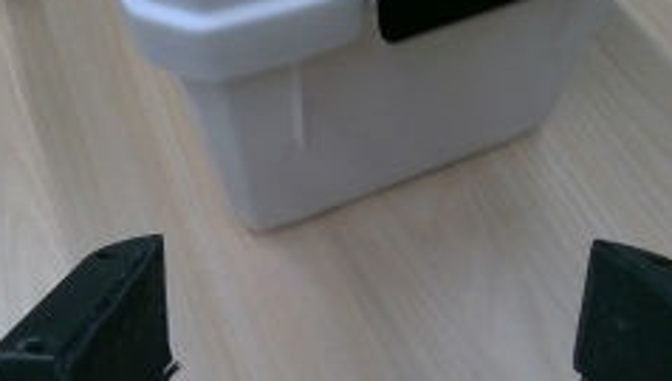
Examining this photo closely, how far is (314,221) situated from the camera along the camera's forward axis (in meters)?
0.272

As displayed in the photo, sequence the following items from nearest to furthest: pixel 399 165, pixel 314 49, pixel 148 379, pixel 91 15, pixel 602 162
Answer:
pixel 148 379, pixel 314 49, pixel 399 165, pixel 602 162, pixel 91 15

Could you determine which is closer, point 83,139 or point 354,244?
point 354,244

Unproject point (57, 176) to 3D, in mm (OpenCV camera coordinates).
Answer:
(-131, -7, 283)

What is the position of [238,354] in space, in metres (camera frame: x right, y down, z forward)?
(-0.039, 0.066, 0.241)

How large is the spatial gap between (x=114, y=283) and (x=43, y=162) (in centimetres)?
23.6

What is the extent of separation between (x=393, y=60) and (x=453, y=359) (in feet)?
0.392

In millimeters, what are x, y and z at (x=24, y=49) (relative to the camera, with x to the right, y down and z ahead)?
(-166, -75, 322)

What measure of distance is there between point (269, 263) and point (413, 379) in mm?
77

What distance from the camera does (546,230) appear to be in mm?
271

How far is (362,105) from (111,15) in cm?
18.9

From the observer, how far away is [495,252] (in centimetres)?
26.5

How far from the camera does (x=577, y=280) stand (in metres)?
0.259

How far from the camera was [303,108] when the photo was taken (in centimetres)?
20.0

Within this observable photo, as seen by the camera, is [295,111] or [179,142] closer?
[295,111]

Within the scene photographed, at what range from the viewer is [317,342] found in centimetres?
24.4

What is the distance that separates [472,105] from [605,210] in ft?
0.274

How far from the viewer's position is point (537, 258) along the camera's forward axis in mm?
264

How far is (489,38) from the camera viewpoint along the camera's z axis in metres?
0.214

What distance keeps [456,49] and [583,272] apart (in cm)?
11.6

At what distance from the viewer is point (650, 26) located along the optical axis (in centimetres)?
33.2

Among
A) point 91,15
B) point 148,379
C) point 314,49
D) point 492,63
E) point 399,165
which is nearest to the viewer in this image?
point 148,379

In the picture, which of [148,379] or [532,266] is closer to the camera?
[148,379]
